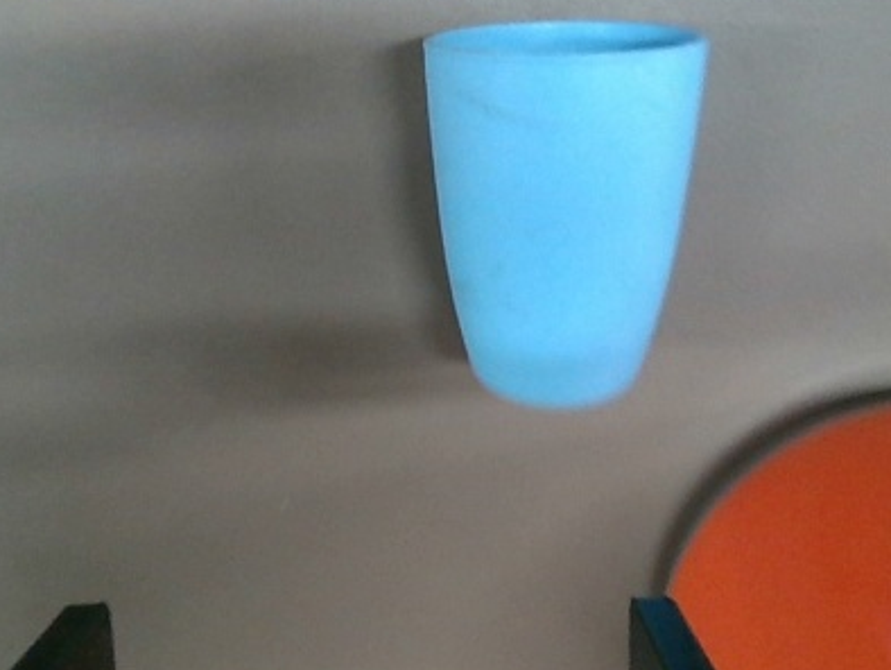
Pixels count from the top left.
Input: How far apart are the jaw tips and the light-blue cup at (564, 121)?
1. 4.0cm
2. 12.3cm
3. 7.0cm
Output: 2
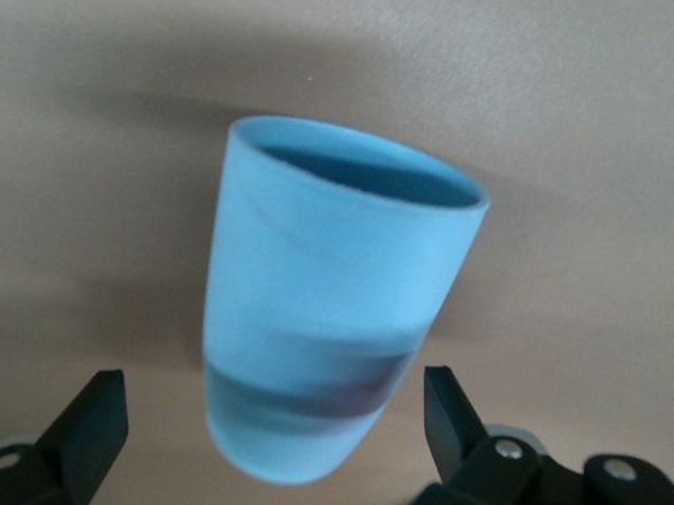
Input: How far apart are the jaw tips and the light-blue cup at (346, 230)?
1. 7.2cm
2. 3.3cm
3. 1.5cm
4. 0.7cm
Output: 1
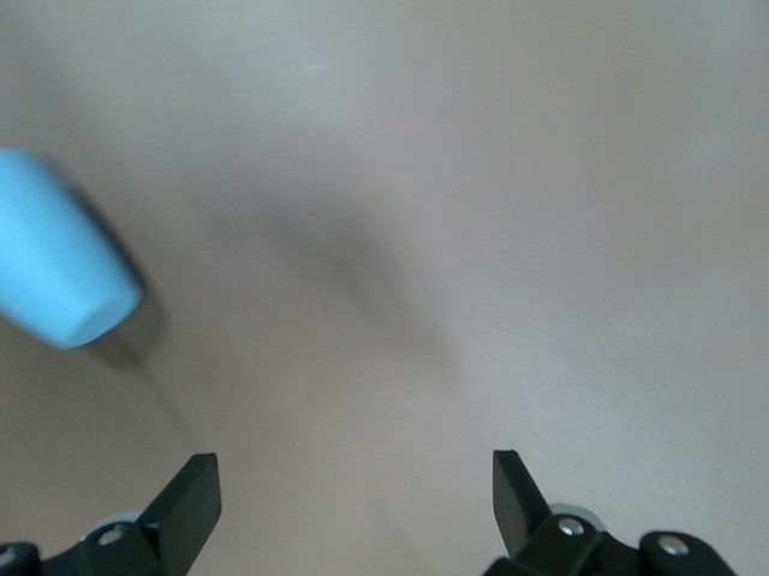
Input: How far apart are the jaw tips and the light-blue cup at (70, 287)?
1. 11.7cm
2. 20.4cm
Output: 2
